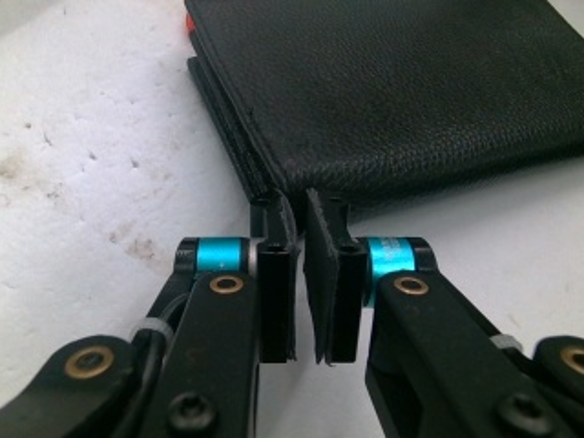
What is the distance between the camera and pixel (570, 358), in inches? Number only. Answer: 2.4
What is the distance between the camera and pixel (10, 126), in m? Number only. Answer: 0.127
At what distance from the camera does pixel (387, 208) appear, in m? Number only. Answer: 0.139
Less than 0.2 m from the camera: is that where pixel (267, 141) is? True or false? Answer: True
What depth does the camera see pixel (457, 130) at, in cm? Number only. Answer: 14.2
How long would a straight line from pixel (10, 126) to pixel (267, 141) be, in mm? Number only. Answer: 89
